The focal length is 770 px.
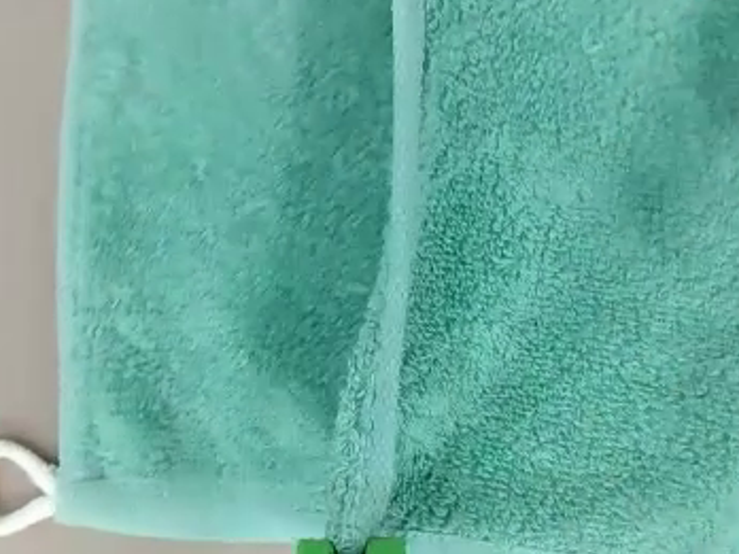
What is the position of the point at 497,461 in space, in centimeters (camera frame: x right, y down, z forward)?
(3.2, 4.5, 18.6)

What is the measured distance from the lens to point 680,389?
0.612ft

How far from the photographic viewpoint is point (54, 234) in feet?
0.582

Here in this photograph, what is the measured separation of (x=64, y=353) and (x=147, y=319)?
2.4cm

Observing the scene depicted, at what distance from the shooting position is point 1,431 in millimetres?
186

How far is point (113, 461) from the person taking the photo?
190 mm

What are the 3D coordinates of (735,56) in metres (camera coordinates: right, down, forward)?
(0.093, -0.059, 0.177)

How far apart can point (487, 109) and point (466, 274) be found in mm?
39

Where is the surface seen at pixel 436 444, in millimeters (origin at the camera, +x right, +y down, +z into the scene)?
(16, 40, 183)

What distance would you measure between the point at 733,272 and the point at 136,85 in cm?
15.4

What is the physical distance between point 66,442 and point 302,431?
6.3 cm

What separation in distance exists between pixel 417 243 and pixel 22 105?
0.101 m

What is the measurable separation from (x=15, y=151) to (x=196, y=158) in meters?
0.045

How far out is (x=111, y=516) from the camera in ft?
0.634

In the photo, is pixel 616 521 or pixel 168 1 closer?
pixel 168 1

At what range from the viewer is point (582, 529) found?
192mm

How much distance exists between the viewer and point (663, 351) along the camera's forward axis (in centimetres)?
18.5

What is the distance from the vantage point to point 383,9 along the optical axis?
17.3cm

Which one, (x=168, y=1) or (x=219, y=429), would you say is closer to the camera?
(x=168, y=1)

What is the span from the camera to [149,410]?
18.8 centimetres
